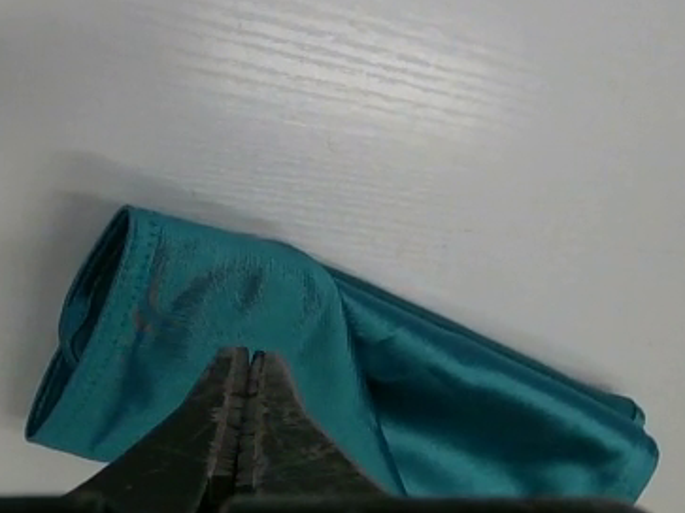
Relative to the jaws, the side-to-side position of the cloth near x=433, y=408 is 6 centimeters right.
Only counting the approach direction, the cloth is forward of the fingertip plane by 5 centimeters.
